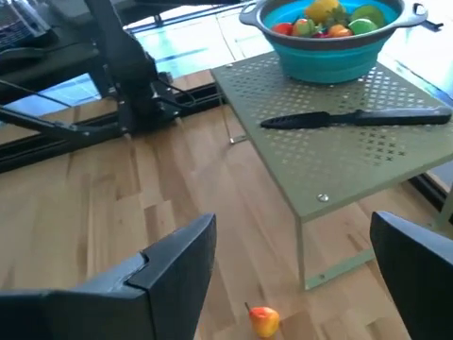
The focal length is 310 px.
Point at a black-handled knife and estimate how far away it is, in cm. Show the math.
Location: (393, 116)
Opposite edges: (263, 121), (450, 115)
Span in the image = √((450 - 263)² + (121 - 115)²) = 187 px
Physical span ≈ 21.1 cm
Distance = focal length × physical span / span in the image = 310 × 21.1 / 187 = 35.0 cm
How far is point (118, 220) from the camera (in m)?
0.481
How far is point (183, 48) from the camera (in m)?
2.847
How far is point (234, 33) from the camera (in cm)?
291.2
